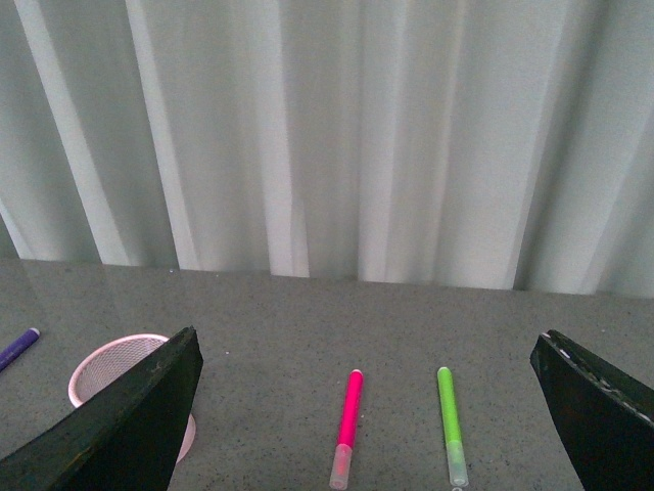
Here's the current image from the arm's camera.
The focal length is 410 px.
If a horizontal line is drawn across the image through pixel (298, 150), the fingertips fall below it.
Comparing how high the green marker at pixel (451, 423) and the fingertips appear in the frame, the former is lower.
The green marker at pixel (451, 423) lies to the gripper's right.
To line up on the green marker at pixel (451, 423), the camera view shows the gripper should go down.
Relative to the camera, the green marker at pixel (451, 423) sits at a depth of 40 cm.
